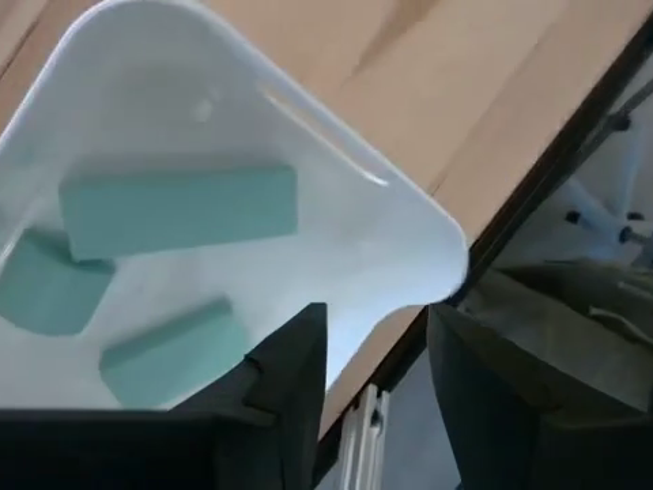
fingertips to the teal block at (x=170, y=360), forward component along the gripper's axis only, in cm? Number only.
7.8
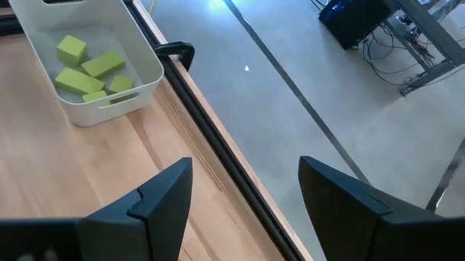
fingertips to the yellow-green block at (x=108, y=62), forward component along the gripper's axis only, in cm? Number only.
31.5
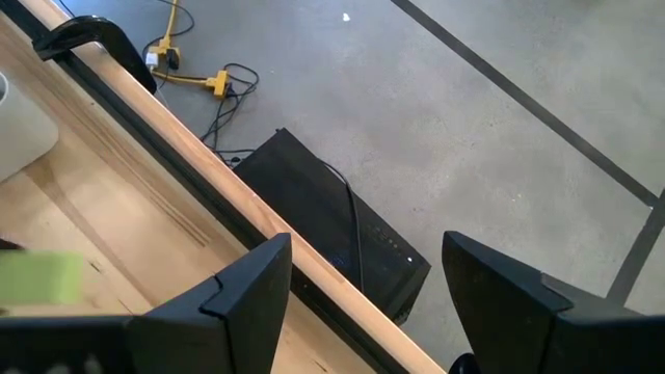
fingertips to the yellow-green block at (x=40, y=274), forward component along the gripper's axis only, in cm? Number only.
7.0
